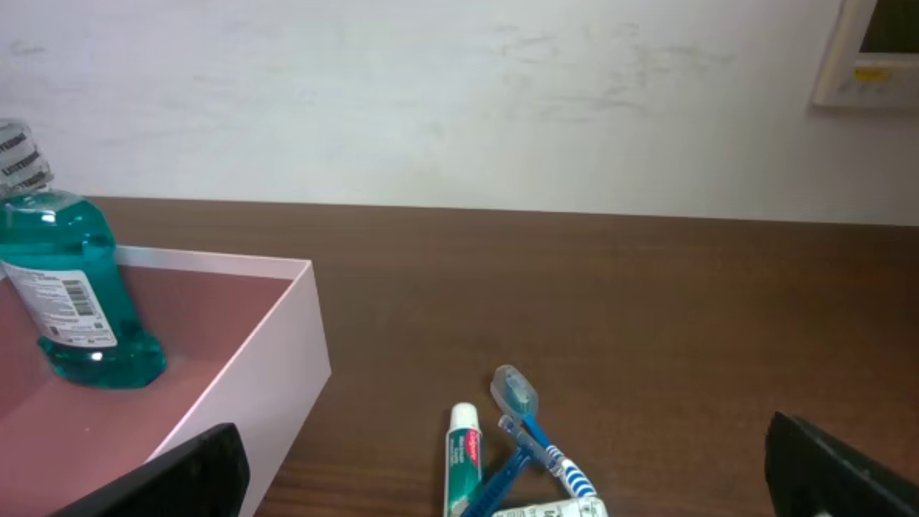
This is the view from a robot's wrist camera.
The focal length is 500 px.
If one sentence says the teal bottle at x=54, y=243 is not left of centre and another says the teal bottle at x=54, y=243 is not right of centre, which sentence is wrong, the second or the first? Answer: The first.
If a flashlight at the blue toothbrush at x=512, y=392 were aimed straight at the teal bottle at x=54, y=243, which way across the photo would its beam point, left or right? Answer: Left.
